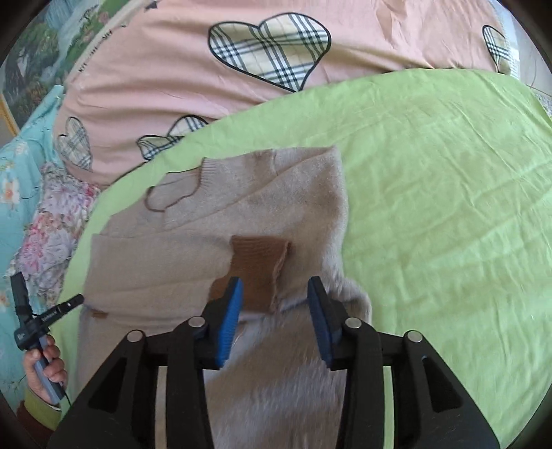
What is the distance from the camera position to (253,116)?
13.52 inches

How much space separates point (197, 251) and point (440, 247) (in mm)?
253

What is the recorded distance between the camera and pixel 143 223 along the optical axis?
12.11 inches

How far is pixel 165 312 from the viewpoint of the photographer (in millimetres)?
195

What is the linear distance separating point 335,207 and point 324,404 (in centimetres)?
16.4

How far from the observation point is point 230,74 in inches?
12.07

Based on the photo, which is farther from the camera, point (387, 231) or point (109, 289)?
point (109, 289)

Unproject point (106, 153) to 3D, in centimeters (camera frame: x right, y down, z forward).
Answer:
(-45.0, -20.4, 41.2)

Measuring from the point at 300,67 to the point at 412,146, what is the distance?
0.25 meters

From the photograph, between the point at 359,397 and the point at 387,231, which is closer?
the point at 359,397

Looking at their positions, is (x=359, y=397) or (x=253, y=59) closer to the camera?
(x=359, y=397)

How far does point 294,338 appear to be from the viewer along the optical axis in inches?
5.72

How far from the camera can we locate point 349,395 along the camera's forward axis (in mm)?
45

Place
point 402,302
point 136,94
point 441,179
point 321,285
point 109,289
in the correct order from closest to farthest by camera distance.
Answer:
point 321,285 < point 402,302 < point 441,179 < point 109,289 < point 136,94

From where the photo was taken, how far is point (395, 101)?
24.8 centimetres

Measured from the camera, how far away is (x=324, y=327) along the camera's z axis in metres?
0.08

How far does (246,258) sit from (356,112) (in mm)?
259

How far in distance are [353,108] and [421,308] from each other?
11.27 inches

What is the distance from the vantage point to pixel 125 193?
1.382 feet

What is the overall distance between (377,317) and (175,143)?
484mm

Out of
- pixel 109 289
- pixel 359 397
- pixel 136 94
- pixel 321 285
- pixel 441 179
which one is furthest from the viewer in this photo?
pixel 136 94

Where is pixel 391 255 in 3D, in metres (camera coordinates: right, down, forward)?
(0.097, 0.022, 0.157)

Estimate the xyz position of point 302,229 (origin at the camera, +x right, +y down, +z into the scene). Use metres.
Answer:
(0.026, 0.000, 0.198)

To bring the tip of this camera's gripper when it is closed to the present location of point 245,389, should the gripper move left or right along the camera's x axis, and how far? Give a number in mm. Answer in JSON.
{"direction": "left", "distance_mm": 24}

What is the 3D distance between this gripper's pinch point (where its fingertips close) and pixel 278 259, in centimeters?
5.1

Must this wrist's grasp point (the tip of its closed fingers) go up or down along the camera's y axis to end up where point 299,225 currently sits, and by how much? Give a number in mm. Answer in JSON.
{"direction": "up", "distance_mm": 40}

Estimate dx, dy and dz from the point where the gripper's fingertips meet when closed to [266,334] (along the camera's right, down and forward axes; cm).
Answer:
(-0.7, 4.9, 2.8)
